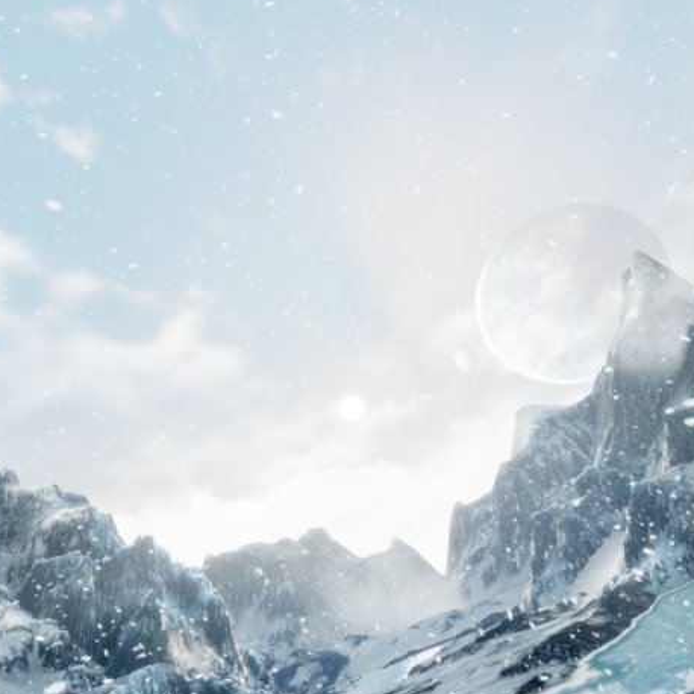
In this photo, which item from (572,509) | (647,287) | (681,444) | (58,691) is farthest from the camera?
(647,287)

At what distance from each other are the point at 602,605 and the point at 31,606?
110 feet

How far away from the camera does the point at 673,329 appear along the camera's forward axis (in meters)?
51.7

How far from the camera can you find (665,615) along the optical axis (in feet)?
69.3

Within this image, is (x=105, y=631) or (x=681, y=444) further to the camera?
(x=681, y=444)

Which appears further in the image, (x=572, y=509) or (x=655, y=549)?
(x=572, y=509)

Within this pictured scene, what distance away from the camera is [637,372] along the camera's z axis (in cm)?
5350

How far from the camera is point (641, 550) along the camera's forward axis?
29.7 metres

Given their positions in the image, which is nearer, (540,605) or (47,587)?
(47,587)

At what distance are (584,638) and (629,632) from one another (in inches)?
78.0

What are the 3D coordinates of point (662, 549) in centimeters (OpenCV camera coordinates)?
(1970, 1255, 2828)

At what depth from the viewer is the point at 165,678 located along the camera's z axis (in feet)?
60.2

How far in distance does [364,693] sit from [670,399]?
40.6 meters

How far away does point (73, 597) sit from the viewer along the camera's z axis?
31.5 metres

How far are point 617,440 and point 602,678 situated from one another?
4287 centimetres

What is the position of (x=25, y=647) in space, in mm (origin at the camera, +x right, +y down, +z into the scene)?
(-16510, 15703, 27501)

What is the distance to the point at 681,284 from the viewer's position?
57870 millimetres

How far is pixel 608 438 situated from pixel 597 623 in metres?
37.3

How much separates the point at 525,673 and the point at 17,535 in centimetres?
3634

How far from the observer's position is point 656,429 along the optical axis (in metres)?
47.7

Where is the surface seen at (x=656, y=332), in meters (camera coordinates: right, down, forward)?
(37.59, -1.69, 54.70)

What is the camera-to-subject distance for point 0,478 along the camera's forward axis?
138ft

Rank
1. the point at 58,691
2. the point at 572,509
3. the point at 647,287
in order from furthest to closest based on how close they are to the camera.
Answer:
1. the point at 647,287
2. the point at 572,509
3. the point at 58,691
